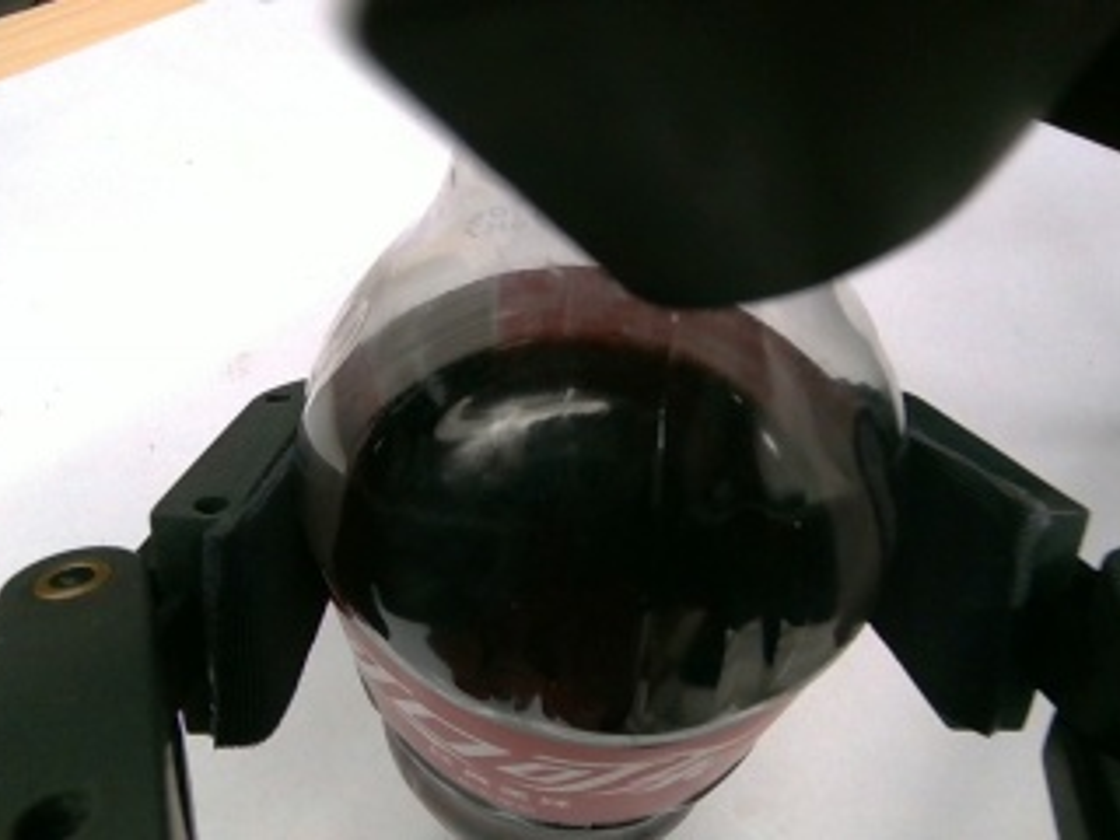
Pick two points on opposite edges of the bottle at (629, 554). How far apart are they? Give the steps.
Real size ≈ 6.2 cm
Endpoints: (301, 440), (853, 633)
Size in pixels = √((853 − 301)² + (633 − 440)²) = 585 px
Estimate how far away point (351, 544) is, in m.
0.077
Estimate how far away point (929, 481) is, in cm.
8.6
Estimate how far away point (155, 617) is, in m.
0.067
